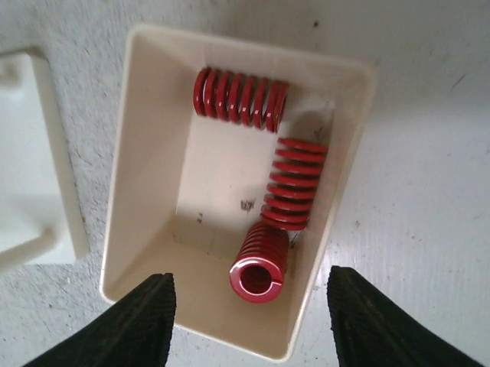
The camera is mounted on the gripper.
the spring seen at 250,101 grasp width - 2.7 cm
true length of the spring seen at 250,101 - 5.2 cm
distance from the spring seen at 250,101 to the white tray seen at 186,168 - 7.3 cm
